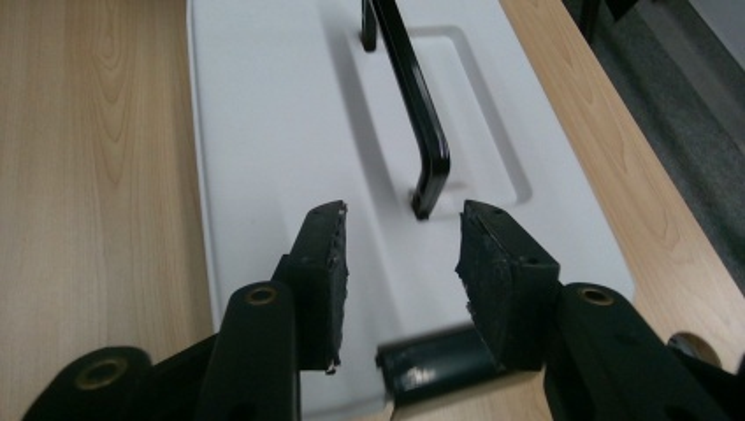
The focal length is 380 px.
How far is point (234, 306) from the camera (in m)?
0.067
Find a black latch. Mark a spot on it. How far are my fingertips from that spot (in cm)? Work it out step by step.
Where the fingertips would meet: pixel (402, 232), depth: about 11.2 cm
Black latch: pixel (431, 360), depth: about 14.3 cm
Ahead = object depth - fingertip depth = 14.3 - 11.2 = 3.1 cm
Right of the fingertips: about 1.4 cm
Down from the fingertips: about 5.0 cm
Total distance = sqrt(ahead^2 + right^2 + down^2) = sqrt(3.1^2 + 1.4^2 + 5.0^2) = 6.0 cm
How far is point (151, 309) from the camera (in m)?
0.265
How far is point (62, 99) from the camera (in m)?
0.316
